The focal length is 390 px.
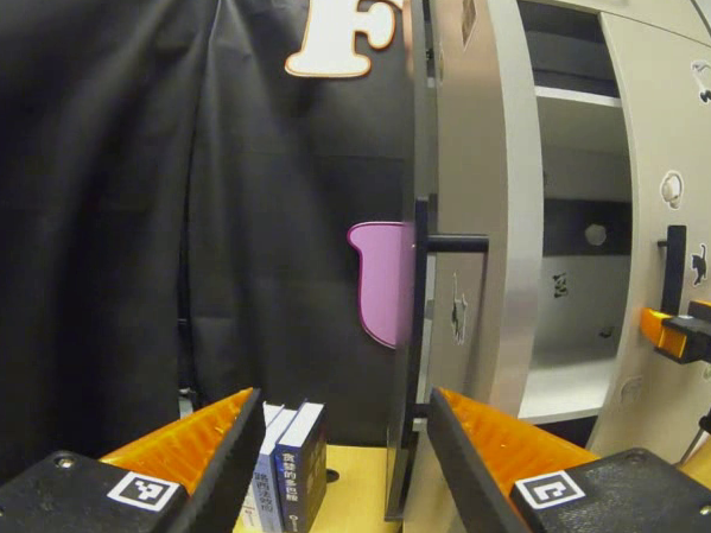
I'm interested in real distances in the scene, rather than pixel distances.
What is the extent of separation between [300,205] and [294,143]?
0.143 meters

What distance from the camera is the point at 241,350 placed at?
73.8 centimetres

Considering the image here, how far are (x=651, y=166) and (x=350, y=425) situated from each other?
785 millimetres

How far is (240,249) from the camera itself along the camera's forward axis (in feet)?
2.360

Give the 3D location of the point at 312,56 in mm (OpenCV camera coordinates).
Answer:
(-86, -482, 659)

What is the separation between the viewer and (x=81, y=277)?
1.504 feet

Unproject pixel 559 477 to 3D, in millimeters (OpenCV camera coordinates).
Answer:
(51, 62, 71)

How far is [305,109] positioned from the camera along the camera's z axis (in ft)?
2.253

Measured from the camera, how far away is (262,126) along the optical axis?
2.268ft

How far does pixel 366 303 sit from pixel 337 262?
106 mm

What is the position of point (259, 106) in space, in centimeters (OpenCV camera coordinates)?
(-19.5, -36.4, 68.5)

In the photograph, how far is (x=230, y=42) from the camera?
2.129 feet

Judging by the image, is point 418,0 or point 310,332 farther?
point 310,332

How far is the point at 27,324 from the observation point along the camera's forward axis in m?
0.354

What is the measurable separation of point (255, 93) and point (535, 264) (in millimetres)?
732

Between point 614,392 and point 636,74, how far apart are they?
451 millimetres

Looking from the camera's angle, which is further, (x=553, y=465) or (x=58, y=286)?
(x=58, y=286)

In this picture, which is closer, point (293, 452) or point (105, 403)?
point (293, 452)

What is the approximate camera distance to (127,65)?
1.437ft

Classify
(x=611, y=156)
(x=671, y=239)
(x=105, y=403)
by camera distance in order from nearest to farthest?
(x=671, y=239)
(x=105, y=403)
(x=611, y=156)

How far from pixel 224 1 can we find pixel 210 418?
95.0cm

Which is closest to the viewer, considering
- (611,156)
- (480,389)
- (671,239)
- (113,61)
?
(480,389)

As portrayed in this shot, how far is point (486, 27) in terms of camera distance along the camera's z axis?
0.133m
